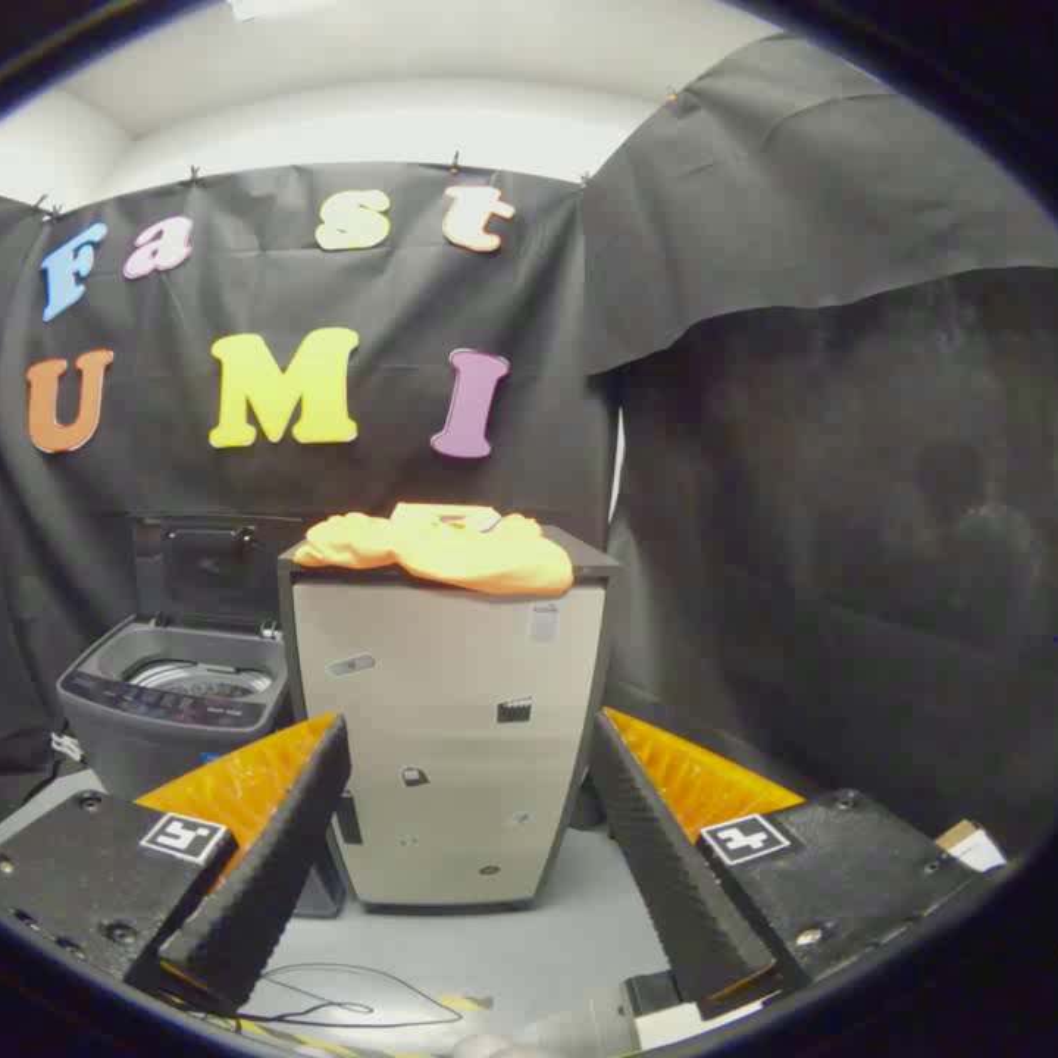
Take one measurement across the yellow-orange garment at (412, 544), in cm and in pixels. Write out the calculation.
Real size ≈ 28.5 cm
Endpoints: (308, 534), (569, 561)
Size in the image = √((569 - 308)² + (561 - 534)²) = 262 px
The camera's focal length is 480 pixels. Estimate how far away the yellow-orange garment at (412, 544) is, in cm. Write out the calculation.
Depth = focal length · real size / size in the image = 480 · 28.5 / 262 = 52.2 cm
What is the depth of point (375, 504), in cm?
109.7
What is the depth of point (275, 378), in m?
0.986
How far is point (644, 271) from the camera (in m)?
0.733
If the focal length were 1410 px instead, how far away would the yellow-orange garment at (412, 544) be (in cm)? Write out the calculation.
Depth = focal length · real size / size in the image = 1410 · 28.5 / 262 = 153.4 cm
